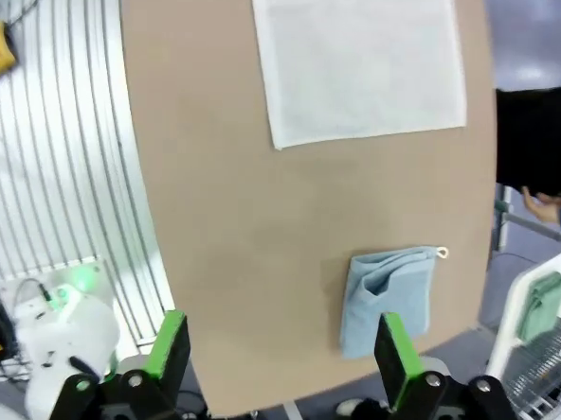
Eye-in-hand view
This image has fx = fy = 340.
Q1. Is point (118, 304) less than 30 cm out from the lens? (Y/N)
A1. N

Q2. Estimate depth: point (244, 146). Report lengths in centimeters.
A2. 42.3 cm

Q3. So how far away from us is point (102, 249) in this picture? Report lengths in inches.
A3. 20.9 in

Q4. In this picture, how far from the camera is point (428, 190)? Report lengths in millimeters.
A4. 524 mm

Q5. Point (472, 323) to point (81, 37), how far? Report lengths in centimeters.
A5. 95.3 cm

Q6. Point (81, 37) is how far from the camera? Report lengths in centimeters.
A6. 43.6 cm

